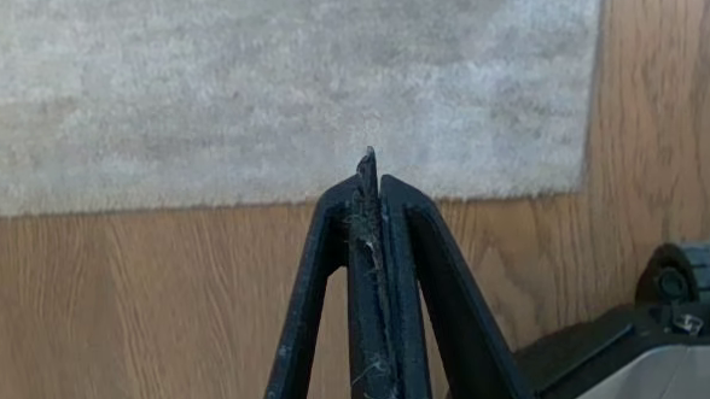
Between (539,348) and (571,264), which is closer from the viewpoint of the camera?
(539,348)

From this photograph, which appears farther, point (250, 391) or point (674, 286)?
point (250, 391)

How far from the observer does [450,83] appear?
2.500 ft

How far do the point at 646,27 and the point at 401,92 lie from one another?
235 millimetres

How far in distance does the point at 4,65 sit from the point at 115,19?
12.3 centimetres

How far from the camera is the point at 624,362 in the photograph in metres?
0.59

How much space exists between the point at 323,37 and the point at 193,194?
0.20 meters

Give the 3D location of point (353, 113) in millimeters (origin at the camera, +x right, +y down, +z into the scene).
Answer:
(-3, -82, 772)

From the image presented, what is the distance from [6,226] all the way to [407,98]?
44.1 centimetres

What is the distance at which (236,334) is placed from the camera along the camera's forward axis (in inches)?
33.49

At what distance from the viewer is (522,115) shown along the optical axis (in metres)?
0.77

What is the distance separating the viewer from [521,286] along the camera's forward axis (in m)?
0.84

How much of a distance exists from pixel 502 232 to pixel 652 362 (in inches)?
10.21

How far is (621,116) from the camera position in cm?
78.6

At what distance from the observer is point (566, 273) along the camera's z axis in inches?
32.82

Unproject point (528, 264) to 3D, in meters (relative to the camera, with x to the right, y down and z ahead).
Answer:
(0.180, 0.069, 0.831)

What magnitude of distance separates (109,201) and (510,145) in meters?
0.41

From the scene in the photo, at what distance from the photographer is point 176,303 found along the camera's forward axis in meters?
0.84

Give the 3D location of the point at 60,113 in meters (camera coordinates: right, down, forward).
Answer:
(-0.294, -0.085, 0.773)

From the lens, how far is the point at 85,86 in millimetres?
765
